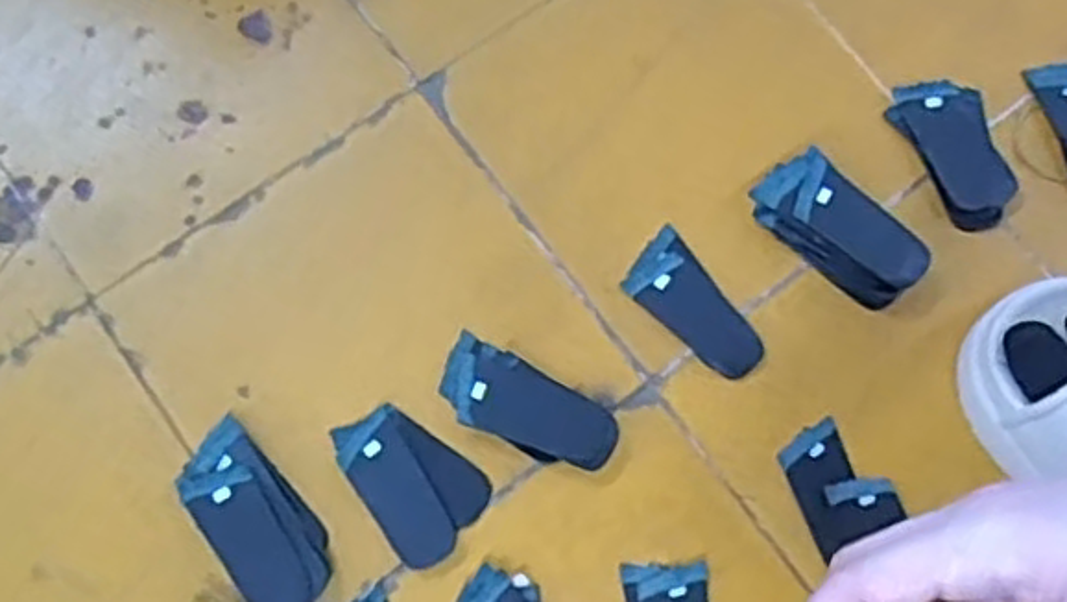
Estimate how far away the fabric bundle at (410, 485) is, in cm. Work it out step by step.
Endpoints: (362, 418), (450, 553)
Actual span ~ 7.7 cm
Apparent span = sqrt((450 - 362)**2 + (553 - 418)**2) = 161 px
Focal length ~ 1100 px
Distance = focal length * actual span / apparent span = 1100 * 7.7 / 161 = 52.6 cm
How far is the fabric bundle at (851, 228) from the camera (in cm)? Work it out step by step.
Endpoints: (770, 170), (906, 290)
Actual span ~ 9.2 cm
Apparent span = sqrt((906 - 770)**2 + (290 - 170)**2) = 181 px
Distance = focal length * actual span / apparent span = 1100 * 9.2 / 181 = 55.9 cm
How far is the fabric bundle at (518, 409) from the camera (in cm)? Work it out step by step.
Endpoints: (445, 366), (615, 447)
Actual span ~ 9.3 cm
Apparent span = sqrt((615 - 445)**2 + (447 - 366)**2) = 188 px
Distance = focal length * actual span / apparent span = 1100 * 9.3 / 188 = 54.4 cm
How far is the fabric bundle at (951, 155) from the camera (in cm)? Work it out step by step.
Endpoints: (908, 85), (998, 223)
Actual span ~ 8.6 cm
Apparent span = sqrt((998 - 908)**2 + (223 - 85)**2) = 165 px
Distance = focal length * actual span / apparent span = 1100 * 8.6 / 165 = 57.3 cm
